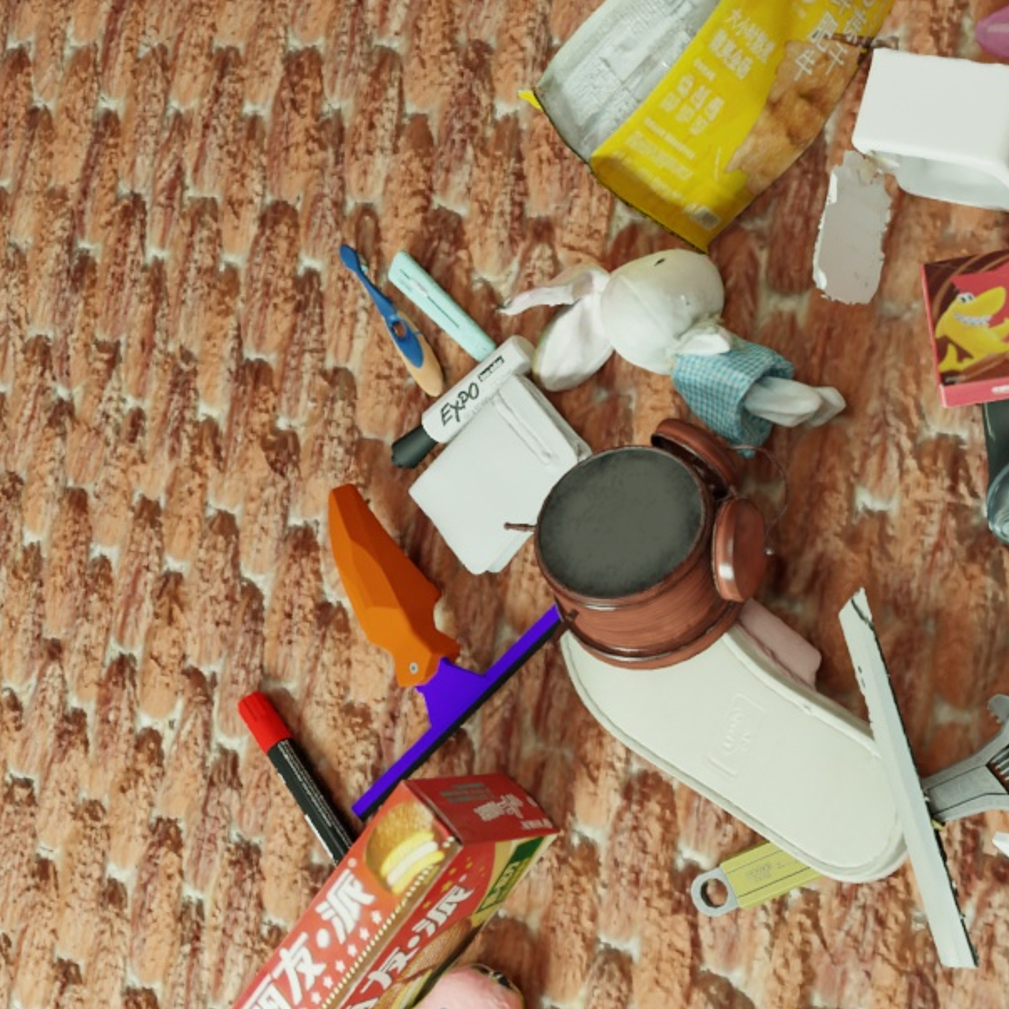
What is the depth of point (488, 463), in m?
0.970
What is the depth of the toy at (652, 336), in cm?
91.1
